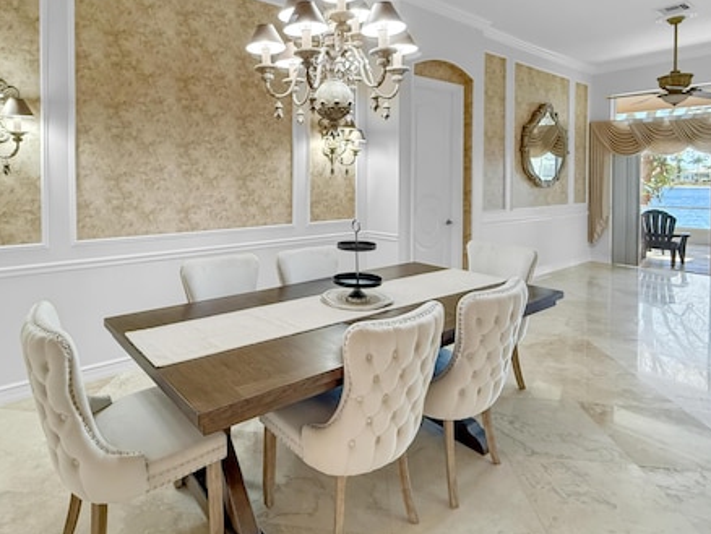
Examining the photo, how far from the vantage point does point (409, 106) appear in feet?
14.5

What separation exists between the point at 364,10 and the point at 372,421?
1857mm

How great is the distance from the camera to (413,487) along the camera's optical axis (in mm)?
2233

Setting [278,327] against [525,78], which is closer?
[278,327]

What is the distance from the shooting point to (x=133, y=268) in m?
3.10

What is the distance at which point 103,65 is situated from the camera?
275 centimetres

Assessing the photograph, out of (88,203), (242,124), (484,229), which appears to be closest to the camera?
(88,203)

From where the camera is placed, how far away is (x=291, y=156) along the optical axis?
3.94 metres

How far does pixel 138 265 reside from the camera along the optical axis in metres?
3.12

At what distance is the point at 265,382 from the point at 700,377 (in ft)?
11.2

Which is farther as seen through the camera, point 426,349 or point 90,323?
point 90,323

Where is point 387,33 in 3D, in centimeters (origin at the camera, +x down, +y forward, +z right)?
(-107, 208, 13)

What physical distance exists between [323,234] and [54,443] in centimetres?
312

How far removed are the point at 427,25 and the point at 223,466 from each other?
4329mm

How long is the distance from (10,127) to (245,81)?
5.63 ft

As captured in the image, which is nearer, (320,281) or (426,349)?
(426,349)

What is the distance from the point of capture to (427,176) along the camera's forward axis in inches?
191

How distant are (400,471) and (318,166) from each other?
288 centimetres

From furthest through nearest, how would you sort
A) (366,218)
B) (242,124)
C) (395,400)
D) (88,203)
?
(366,218), (242,124), (88,203), (395,400)

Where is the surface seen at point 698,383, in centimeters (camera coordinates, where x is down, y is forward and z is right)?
(75, 354, 225)

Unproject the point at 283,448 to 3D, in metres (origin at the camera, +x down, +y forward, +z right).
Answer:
(0.95, 2.52, -0.40)

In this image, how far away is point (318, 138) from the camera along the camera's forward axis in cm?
415

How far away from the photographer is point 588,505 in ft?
7.23
